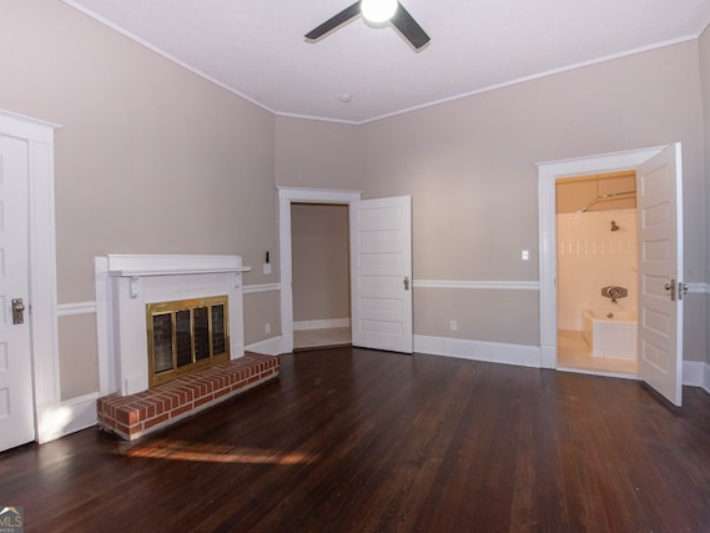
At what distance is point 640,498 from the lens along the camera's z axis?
6.09 feet

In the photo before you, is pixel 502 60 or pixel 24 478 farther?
pixel 502 60

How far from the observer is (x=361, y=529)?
5.29 feet

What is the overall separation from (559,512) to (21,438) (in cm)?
329

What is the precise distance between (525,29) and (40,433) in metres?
4.89

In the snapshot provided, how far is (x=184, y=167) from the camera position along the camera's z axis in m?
3.42

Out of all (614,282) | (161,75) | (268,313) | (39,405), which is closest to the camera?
(39,405)

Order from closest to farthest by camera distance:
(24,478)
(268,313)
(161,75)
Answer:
(24,478), (161,75), (268,313)

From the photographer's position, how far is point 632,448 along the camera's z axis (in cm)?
234

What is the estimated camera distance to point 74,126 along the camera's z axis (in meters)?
2.58

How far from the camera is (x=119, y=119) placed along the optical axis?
2860 millimetres

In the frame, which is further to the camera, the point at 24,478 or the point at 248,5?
the point at 248,5

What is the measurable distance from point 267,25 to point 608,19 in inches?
110

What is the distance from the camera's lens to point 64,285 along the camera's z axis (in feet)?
8.35

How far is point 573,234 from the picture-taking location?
19.3ft

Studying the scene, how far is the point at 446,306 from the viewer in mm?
4511

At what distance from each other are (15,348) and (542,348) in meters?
4.65

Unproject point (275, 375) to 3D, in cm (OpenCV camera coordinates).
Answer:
(-86, 116, 377)

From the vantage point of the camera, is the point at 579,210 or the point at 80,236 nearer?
the point at 80,236

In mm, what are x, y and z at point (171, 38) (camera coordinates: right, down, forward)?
(-1590, -1972, 3033)

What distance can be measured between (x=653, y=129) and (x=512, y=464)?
3.39m

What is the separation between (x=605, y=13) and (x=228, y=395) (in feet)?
14.7

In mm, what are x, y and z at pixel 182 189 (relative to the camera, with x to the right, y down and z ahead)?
(-1673, -747, 3401)
